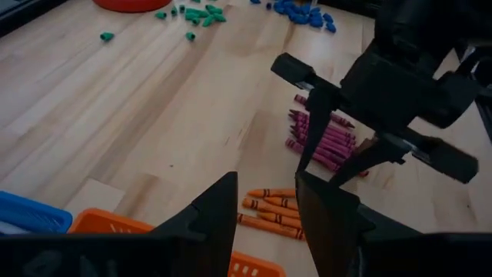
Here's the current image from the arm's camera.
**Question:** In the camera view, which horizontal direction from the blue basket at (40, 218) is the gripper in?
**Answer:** Right.

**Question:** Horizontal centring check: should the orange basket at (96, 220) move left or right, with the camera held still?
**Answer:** Right.

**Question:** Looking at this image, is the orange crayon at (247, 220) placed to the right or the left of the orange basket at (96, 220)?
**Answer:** Right.

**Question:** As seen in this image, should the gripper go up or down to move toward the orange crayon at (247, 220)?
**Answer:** Down.

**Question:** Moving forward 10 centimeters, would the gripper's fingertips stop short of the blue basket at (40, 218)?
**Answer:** No.

